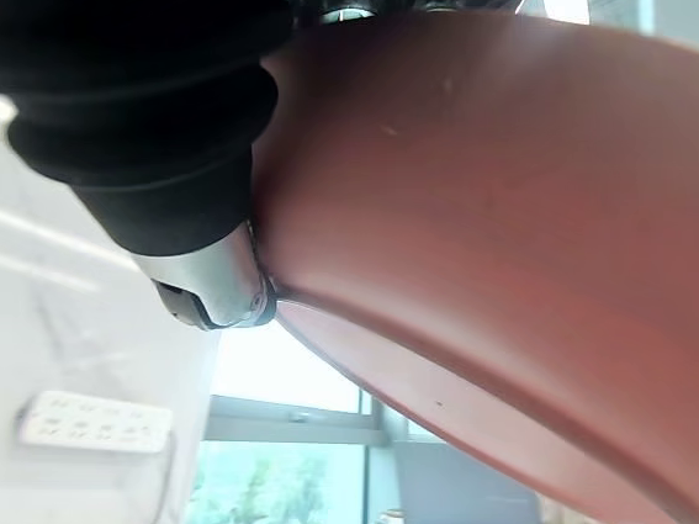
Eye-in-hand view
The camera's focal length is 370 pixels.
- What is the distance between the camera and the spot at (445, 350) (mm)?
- approximately 75 millimetres
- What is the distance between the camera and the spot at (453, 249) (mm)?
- approximately 62 millimetres
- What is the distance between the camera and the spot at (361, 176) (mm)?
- approximately 66 millimetres
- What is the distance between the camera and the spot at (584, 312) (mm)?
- approximately 59 millimetres
